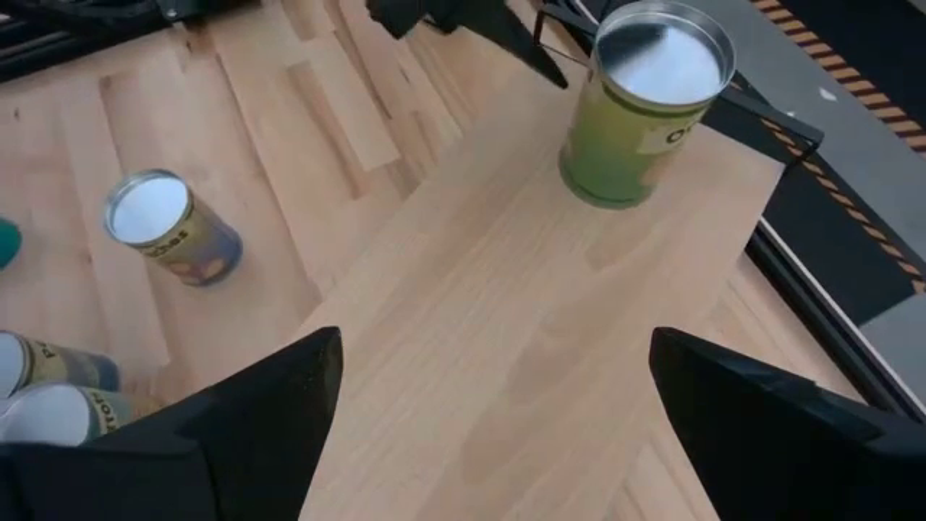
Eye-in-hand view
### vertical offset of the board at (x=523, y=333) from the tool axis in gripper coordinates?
Down 80mm.

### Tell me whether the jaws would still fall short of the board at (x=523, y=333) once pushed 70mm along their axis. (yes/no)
Yes.

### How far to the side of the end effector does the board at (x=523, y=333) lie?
Right 27mm.

